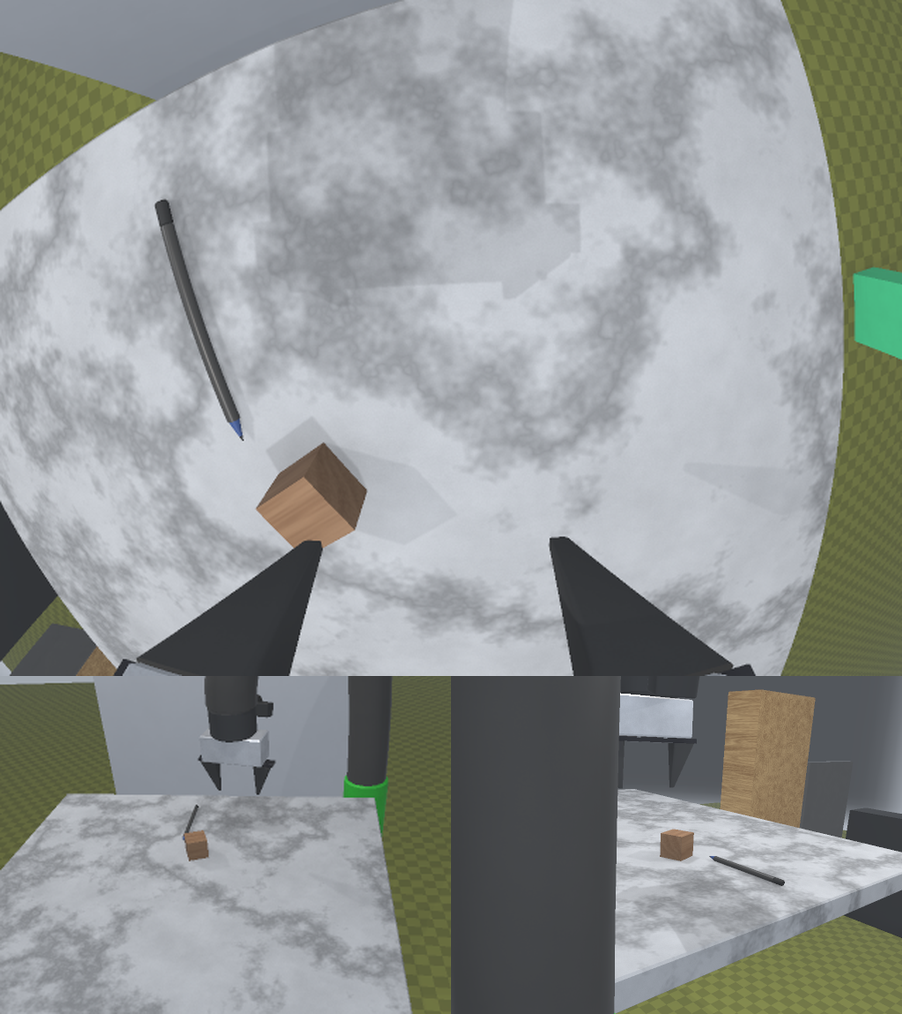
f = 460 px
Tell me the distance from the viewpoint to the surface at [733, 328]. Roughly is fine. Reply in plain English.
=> 21 centimeters from the camera.
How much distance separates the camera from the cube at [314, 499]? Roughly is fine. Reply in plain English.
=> The cube at [314, 499] sits about 20 centimeters away.
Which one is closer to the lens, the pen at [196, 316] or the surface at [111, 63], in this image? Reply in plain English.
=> I'd say the pen at [196, 316].
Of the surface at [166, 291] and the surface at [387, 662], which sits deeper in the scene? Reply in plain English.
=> My answer is the surface at [387, 662].
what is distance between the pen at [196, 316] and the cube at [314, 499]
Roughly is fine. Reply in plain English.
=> That's roughly 11 centimeters.
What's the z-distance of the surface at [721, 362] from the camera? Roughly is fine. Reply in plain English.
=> The surface at [721, 362] sits about 22 centimeters away.
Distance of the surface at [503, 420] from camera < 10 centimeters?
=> Nope.
